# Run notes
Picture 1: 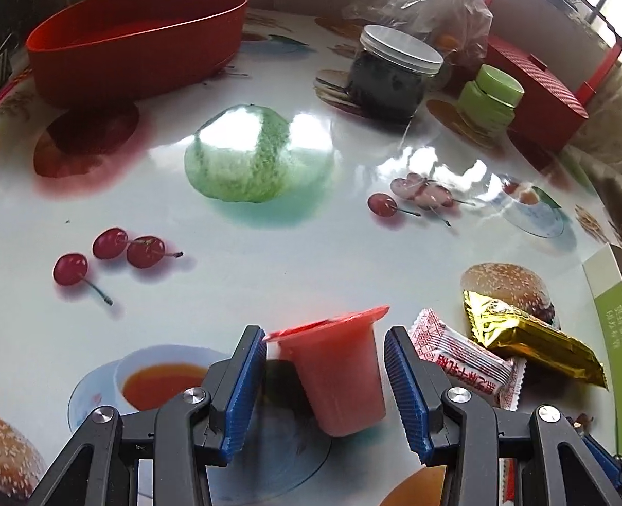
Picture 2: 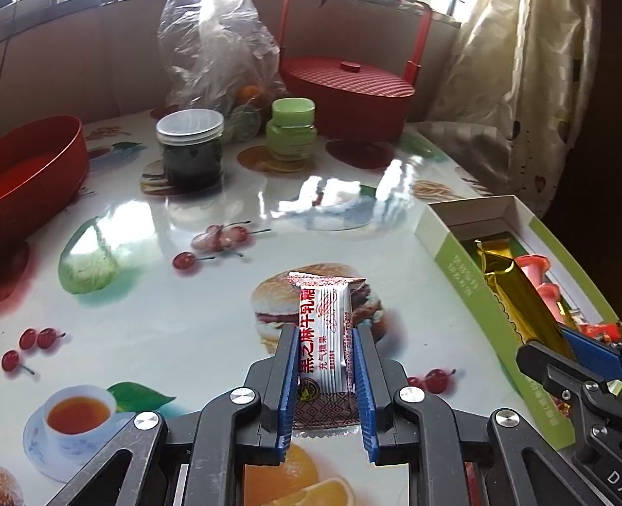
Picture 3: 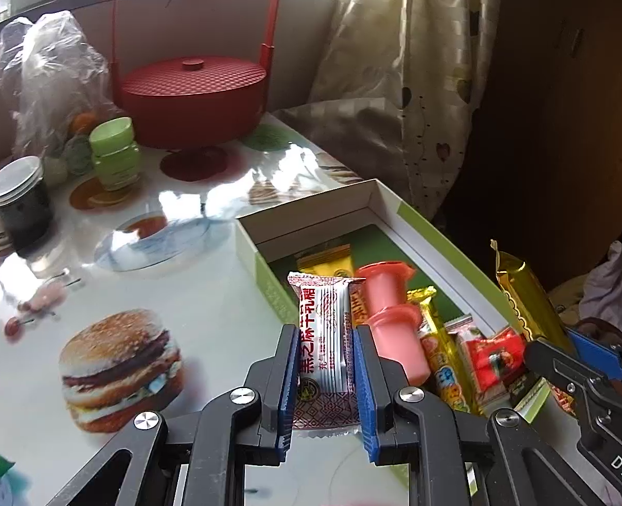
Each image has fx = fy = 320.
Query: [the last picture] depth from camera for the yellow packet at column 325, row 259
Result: 220 mm
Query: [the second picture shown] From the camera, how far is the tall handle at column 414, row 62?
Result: 437 mm
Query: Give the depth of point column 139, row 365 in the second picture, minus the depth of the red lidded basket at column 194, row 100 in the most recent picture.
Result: -143 mm
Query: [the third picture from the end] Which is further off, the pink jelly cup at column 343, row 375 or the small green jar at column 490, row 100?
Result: The small green jar
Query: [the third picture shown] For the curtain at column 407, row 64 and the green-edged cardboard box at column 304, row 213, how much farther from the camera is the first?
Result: 238 mm
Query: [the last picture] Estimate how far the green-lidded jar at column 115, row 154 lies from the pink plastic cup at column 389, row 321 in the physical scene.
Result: 292 mm
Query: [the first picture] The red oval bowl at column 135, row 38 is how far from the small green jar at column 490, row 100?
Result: 301 mm
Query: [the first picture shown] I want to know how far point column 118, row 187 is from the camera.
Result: 149 mm
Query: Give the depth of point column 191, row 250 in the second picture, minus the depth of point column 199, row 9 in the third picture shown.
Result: -157 mm
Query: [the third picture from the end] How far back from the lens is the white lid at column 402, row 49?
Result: 196 mm
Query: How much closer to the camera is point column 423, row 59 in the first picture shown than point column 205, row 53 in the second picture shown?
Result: 102 mm
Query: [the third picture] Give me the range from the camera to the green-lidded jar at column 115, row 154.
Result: 262 mm
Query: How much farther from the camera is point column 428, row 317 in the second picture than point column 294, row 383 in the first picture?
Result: 109 mm
